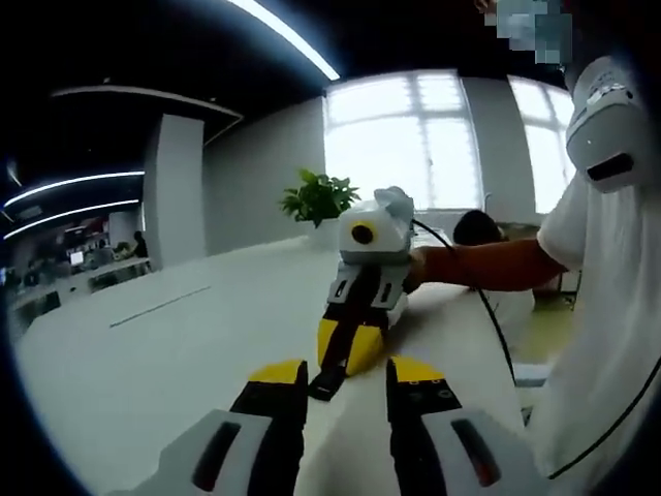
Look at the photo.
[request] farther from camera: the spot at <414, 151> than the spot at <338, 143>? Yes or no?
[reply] No.
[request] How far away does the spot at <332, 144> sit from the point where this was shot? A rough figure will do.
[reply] 2.5 m.
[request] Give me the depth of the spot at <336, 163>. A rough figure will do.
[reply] 2.5 m.
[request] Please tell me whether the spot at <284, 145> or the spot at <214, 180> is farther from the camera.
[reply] The spot at <214, 180>.
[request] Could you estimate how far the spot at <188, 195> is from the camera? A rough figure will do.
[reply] 2.5 m.
